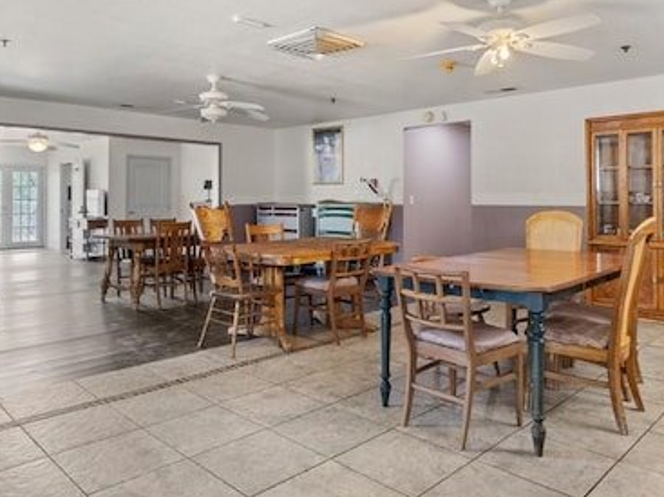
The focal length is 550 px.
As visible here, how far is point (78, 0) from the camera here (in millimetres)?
3182

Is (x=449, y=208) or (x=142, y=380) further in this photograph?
(x=449, y=208)

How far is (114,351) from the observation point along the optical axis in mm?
4178

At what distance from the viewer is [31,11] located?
132 inches

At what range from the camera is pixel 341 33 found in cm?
385

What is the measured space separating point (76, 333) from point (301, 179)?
198 inches

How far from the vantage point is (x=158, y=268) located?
5.91 m

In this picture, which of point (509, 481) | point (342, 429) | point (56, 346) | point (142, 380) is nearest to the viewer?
point (509, 481)

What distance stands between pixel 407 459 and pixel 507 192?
4.63 m

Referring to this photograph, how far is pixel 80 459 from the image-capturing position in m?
2.53

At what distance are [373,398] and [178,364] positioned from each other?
1456mm

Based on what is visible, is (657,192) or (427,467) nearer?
(427,467)

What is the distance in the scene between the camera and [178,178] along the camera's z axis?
34.5 ft

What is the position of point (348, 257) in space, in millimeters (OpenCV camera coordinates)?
(126, 61, 4474)

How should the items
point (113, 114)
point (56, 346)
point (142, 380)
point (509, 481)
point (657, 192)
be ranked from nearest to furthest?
point (509, 481), point (142, 380), point (56, 346), point (657, 192), point (113, 114)

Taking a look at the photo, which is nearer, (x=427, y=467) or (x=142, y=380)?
(x=427, y=467)

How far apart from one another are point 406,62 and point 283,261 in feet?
6.93

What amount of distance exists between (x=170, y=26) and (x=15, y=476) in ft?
9.44

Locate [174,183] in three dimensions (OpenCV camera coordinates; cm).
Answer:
(-311, -130, 1053)

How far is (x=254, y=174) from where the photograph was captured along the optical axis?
9.06 m

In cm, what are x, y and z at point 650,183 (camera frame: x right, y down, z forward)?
(305, -64, 534)

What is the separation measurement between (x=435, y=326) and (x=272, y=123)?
6.56 meters

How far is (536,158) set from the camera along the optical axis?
628 centimetres
